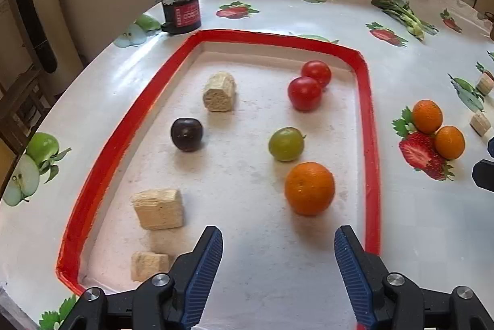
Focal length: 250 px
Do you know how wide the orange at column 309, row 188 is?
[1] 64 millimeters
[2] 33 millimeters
2

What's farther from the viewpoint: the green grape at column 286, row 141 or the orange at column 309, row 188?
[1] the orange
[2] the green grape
2

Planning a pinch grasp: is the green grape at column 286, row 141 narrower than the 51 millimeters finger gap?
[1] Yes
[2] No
1

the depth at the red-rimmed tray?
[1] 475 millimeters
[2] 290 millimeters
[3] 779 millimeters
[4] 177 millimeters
4

